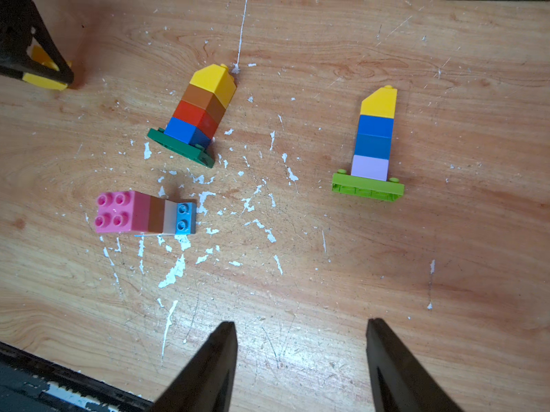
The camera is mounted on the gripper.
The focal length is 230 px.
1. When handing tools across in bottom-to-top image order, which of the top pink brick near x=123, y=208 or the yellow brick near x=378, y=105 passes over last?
the yellow brick
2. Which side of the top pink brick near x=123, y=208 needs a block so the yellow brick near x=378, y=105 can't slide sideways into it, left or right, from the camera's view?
right
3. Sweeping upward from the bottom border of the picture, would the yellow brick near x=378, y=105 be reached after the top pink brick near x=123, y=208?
yes
